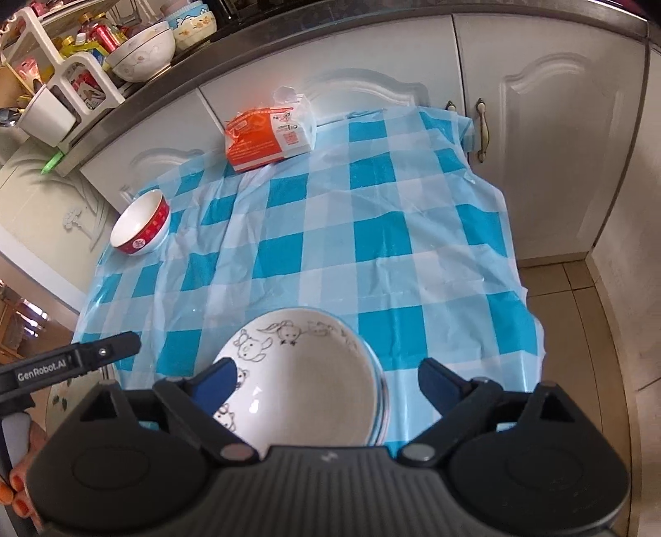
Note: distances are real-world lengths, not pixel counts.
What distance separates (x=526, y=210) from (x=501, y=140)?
0.214 metres

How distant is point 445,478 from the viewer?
0.155 ft

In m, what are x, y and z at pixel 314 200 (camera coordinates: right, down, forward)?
(-0.018, -0.107, 0.362)

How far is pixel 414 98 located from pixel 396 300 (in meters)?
0.362

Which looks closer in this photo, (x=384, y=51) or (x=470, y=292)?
(x=470, y=292)

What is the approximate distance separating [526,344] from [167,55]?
0.654m

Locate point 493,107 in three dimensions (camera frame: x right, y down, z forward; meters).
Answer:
(0.279, -0.307, 0.400)

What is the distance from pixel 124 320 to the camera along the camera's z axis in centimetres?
36.7

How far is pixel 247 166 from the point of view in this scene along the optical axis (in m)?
0.437

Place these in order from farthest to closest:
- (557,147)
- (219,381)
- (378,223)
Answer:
(557,147), (378,223), (219,381)

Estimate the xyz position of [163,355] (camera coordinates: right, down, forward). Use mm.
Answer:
(-187, 75, 308)

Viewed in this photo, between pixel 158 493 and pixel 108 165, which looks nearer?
pixel 158 493

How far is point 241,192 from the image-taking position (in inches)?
16.46

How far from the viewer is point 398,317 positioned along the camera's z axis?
0.251 m

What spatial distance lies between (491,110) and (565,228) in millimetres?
422

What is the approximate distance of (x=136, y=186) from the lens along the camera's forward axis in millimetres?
581

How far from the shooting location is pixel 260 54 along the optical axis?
1.166 feet

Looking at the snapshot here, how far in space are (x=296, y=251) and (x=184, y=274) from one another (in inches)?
6.28

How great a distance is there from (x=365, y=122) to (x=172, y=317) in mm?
396

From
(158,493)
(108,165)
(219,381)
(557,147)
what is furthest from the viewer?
(108,165)

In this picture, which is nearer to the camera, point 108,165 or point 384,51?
point 384,51

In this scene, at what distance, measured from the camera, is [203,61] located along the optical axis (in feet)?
1.128

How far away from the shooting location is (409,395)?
211 mm
